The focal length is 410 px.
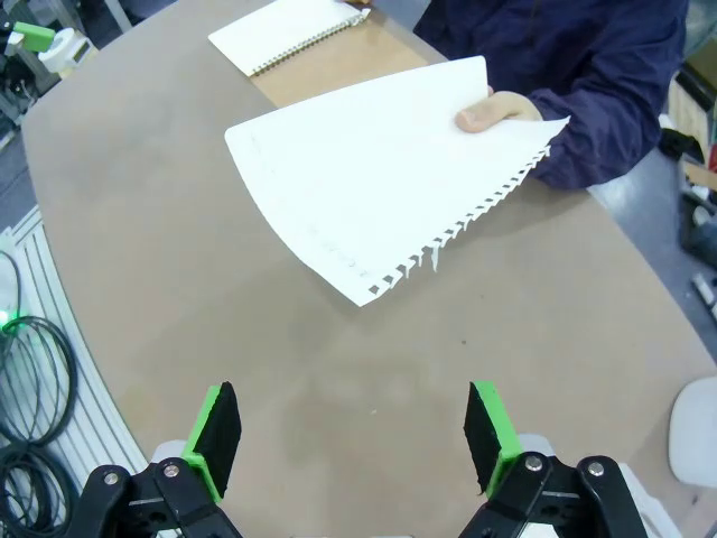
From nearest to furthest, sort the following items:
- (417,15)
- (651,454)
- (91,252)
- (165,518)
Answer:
1. (165,518)
2. (651,454)
3. (91,252)
4. (417,15)

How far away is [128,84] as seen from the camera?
518mm

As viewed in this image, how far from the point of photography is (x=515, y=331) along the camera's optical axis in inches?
15.82

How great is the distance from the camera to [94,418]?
518mm

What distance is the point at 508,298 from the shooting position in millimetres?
411

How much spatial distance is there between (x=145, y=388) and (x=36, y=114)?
55.0 cm

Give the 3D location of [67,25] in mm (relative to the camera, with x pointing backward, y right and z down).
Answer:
(-1455, -1549, -1361)

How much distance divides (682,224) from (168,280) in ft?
6.305

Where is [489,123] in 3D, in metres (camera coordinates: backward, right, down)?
(-0.287, 0.101, -0.120)

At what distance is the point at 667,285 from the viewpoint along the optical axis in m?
1.310

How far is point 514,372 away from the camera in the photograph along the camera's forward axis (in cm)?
39.0

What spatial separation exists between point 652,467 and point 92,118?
0.902m

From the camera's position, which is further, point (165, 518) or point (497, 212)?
point (497, 212)

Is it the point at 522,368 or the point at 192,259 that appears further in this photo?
the point at 192,259

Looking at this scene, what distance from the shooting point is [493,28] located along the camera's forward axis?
512 mm

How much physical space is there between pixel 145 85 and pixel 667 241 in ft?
6.029

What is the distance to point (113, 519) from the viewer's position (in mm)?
70

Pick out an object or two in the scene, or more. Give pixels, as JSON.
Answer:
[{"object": "paper", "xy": [376, 167]}]
